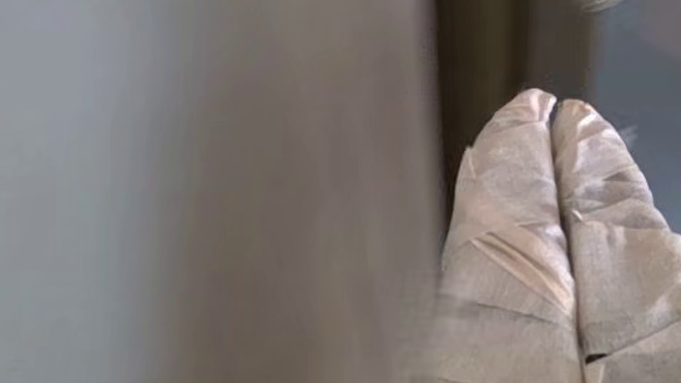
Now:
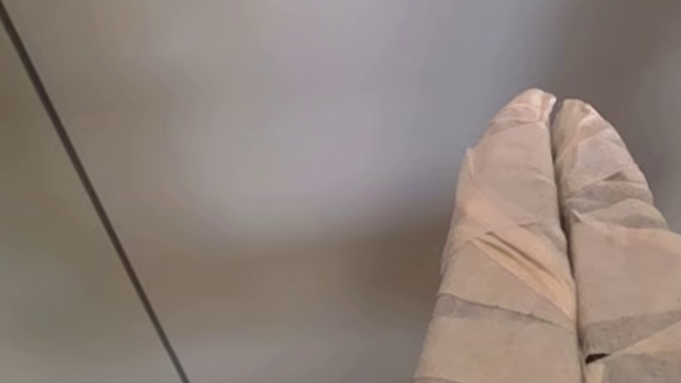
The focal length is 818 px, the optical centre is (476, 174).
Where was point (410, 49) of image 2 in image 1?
hidden
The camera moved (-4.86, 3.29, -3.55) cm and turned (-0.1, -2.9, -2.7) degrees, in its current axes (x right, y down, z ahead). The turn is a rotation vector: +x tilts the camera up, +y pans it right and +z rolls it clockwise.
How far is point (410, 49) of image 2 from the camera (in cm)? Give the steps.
Match in image 1: hidden, so can't triangulate
Depth ≈ 46.1 cm
